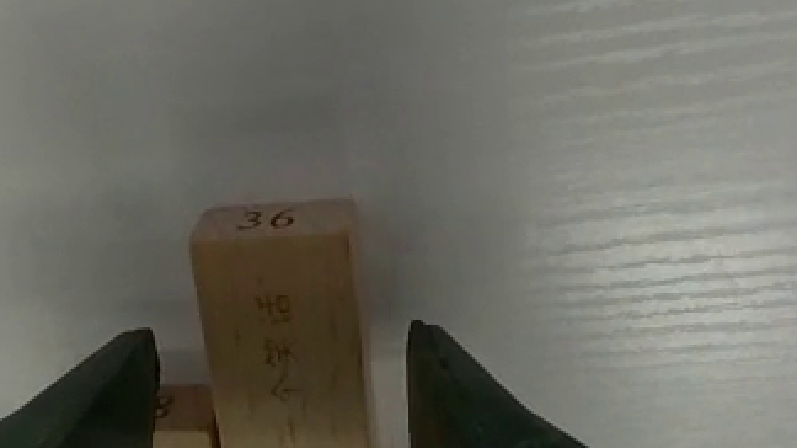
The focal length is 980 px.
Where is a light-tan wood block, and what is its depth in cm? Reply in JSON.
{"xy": [274, 264], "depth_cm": 14.7}
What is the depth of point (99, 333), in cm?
17.0
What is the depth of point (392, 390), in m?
0.169
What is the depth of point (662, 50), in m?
0.143
